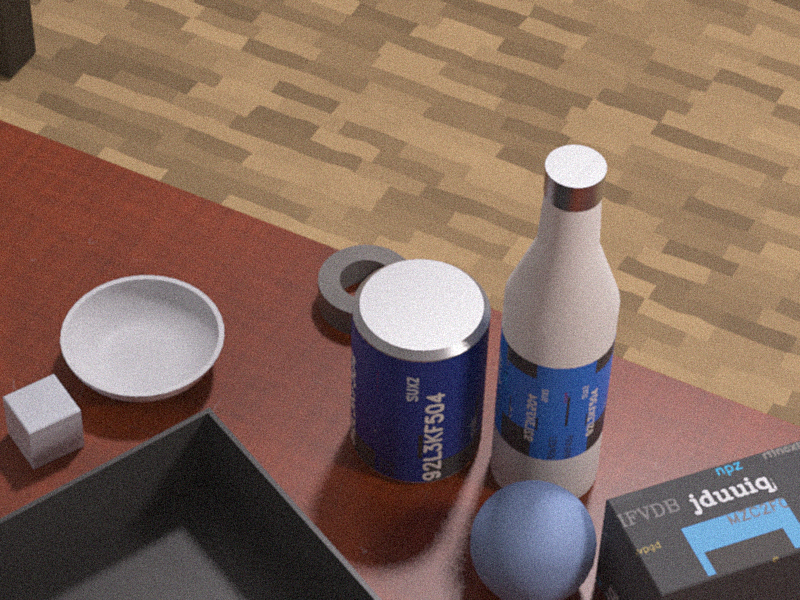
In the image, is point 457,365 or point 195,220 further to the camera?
point 195,220

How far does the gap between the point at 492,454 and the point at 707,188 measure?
119.1 centimetres

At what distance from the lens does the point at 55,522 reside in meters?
1.237

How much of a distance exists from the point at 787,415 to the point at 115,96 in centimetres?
80.2

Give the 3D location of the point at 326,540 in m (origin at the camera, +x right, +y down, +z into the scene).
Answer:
(-0.038, 0.123, 1.205)

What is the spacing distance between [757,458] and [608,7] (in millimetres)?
1471

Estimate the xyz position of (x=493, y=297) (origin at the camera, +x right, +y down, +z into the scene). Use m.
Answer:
(0.093, -0.002, 2.342)

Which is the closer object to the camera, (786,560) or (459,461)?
(786,560)

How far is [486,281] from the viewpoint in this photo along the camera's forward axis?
2357 mm

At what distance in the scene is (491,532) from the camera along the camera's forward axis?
1.221m

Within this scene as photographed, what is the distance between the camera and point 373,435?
1.292m

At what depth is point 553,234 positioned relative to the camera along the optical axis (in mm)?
1173

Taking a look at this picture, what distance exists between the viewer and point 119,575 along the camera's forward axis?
126.1 centimetres

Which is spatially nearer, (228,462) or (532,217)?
(228,462)

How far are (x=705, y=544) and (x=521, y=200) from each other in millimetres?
1258

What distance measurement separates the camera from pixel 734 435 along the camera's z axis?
1342 mm

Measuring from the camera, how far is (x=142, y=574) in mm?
1262

